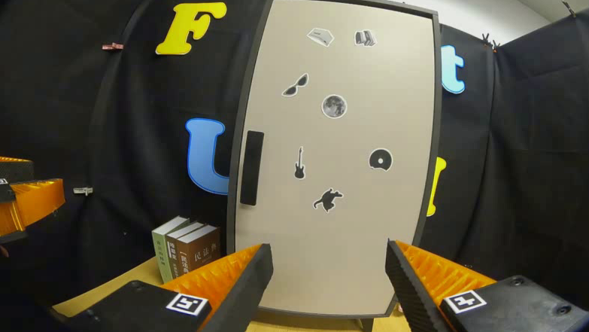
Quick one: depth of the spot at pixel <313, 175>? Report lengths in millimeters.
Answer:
About 439 mm.
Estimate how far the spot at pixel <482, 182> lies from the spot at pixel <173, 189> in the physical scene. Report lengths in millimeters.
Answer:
It comes to 1324 mm.
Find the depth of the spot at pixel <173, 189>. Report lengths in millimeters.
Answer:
It's about 893 mm away.
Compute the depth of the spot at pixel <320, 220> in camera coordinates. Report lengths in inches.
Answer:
That's 17.6 in.
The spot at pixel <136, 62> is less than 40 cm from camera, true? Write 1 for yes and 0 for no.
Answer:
0
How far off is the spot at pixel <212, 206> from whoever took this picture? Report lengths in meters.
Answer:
Maybe 0.904 m.
